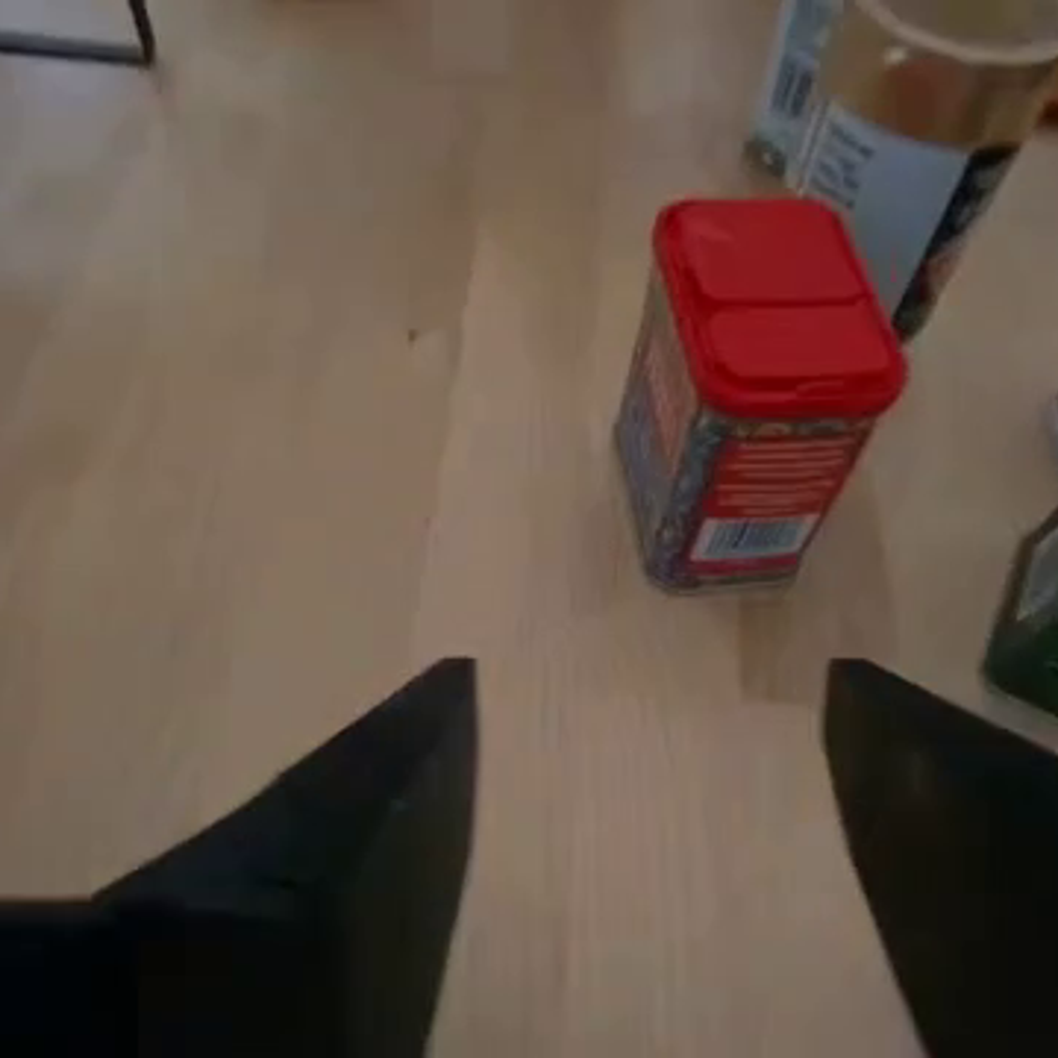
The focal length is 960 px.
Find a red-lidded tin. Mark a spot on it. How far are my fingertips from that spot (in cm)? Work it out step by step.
Where the fingertips would meet: at (655, 705), depth ≈ 11.0 cm
Red-lidded tin: at (768, 377), depth ≈ 20.0 cm
Ahead = object depth - fingertip depth = 20.0 - 11.0 = 9.0 cm
Right of the fingertips ≈ 3.2 cm
Down from the fingertips ≈ -5.3 cm
Total distance = √(ahead² + right² + down²) = √(9.0² + 3.2² + (-5.3)²) = 10.9 cm
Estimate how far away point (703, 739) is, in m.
0.241
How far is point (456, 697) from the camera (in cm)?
9.3
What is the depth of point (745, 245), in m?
0.220
